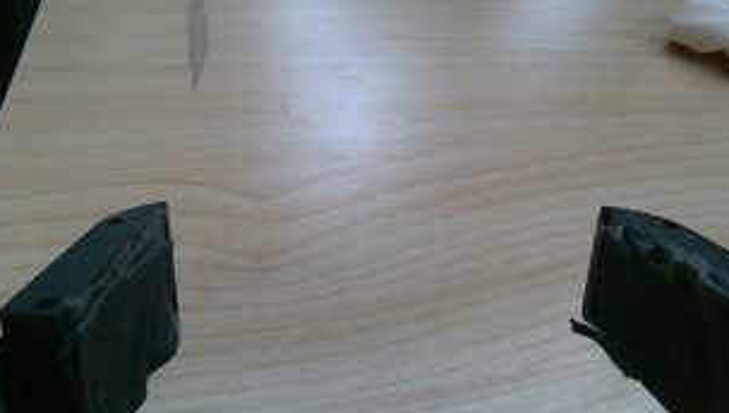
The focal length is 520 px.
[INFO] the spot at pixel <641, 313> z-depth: 8.5 cm.
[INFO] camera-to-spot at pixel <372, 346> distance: 13.4 cm.
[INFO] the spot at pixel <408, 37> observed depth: 26.1 cm.
